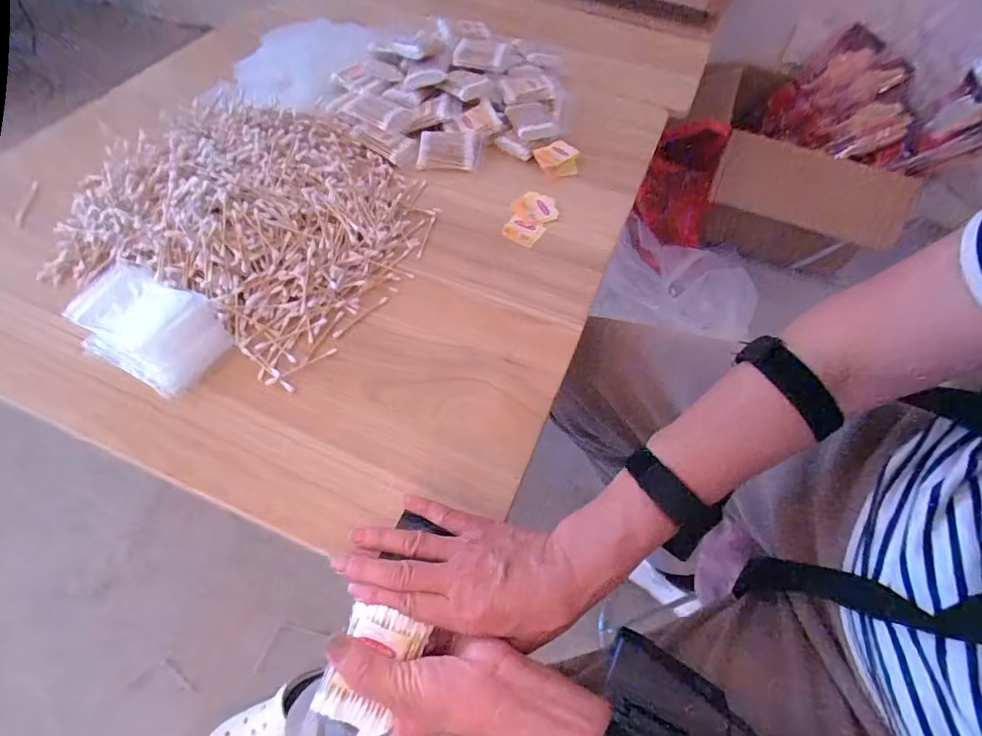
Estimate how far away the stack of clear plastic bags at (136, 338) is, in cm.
47.3
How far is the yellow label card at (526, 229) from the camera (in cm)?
59.6
